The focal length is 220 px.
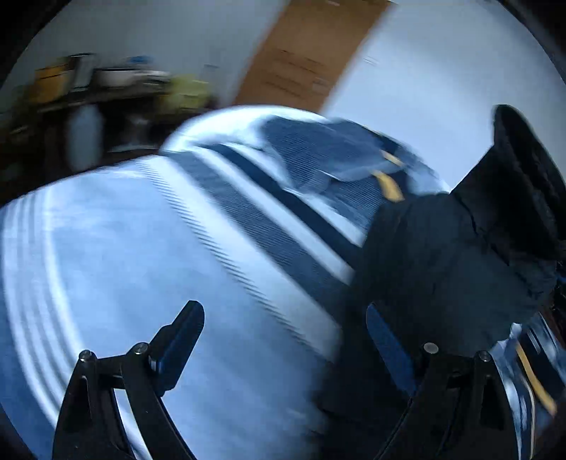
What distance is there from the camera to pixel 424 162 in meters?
0.716

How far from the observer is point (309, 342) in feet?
0.899

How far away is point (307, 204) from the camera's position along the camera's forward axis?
575mm

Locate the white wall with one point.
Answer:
[442, 71]

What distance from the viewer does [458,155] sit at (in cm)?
118.6

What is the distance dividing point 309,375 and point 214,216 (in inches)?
11.69

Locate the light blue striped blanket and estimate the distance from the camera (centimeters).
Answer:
(149, 255), 25.1 centimeters

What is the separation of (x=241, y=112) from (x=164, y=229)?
22.52 inches

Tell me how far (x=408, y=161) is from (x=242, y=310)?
2.606ft

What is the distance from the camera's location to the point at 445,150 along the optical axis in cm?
122.9

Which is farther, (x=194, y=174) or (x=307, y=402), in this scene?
(x=194, y=174)

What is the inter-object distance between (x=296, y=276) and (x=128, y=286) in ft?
0.840

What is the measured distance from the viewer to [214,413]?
0.515ft

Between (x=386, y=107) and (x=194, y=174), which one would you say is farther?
(x=386, y=107)

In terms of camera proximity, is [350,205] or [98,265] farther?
[350,205]

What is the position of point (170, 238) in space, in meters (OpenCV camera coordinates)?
(-0.165, -0.006, 0.290)

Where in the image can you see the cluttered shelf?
(106, 85)

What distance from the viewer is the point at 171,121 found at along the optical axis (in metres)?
1.025

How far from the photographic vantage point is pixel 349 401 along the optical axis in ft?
0.634

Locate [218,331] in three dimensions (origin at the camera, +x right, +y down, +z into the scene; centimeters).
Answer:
(-7.5, 10.3, 22.9)

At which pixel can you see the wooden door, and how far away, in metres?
(304,60), 1.406 metres
